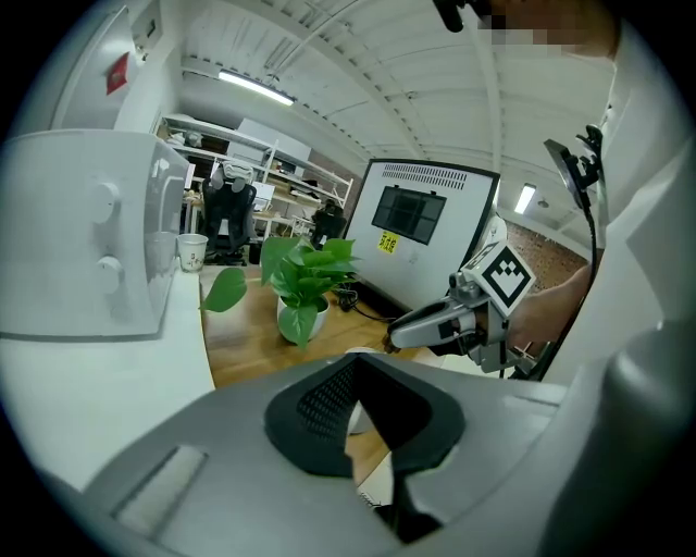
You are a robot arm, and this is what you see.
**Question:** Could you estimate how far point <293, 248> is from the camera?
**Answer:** 14.2 centimeters.

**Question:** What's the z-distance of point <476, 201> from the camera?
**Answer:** 31.4 centimeters.

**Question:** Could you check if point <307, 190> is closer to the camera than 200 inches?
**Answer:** Yep.

